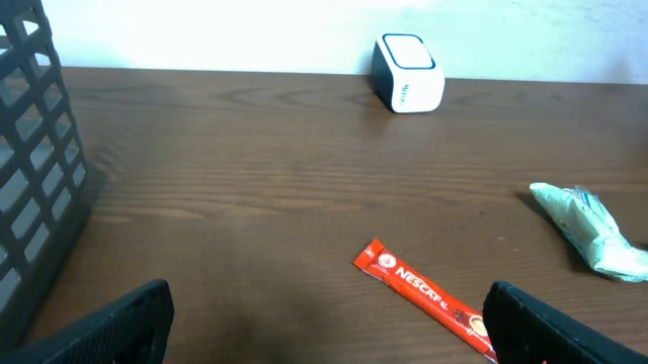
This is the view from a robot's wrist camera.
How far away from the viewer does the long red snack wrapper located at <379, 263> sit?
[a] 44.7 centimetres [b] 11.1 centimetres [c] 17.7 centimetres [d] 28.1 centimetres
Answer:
[d]
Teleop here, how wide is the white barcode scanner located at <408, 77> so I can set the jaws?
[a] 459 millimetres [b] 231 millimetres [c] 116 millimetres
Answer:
[c]
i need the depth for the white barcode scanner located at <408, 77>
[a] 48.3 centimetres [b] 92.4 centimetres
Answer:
[a]
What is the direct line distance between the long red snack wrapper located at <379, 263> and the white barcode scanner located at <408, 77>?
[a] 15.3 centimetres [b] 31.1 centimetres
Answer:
[b]
